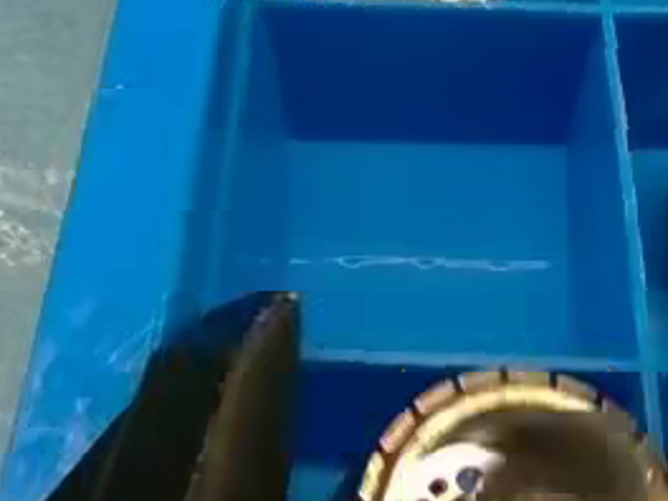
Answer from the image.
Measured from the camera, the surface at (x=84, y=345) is 108 millimetres away.
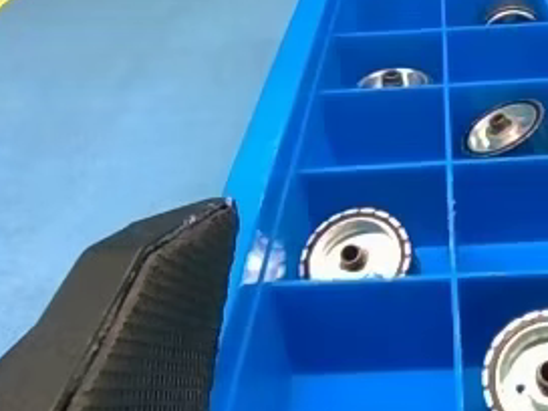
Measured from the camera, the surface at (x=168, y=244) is 88 millimetres away.
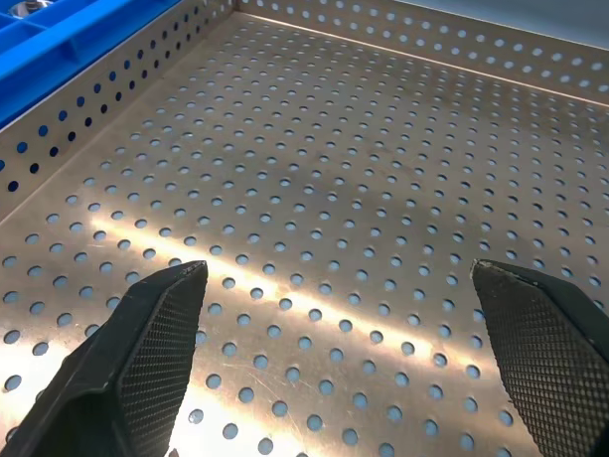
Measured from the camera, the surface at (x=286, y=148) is 281 millimetres away.
